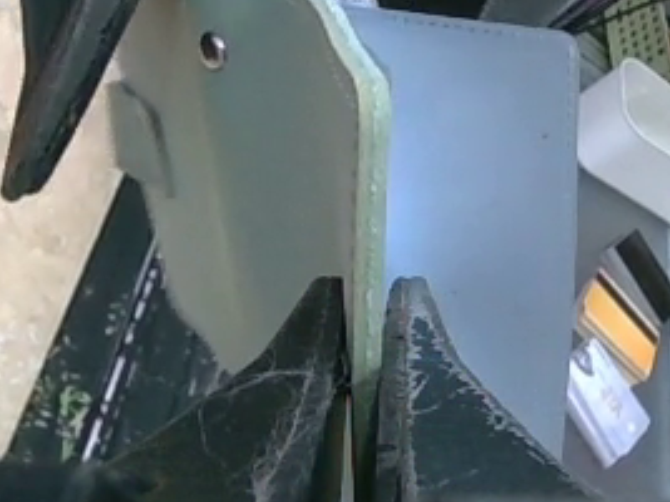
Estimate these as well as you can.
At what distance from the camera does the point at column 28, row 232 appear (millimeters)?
about 603 millimeters
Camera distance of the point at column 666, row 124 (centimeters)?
about 96.9 centimeters
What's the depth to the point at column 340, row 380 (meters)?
about 0.110 meters
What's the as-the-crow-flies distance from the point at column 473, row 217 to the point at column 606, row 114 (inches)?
about 32.9 inches
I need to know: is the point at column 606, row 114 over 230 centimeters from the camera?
nope
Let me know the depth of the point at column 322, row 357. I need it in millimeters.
about 111 millimeters
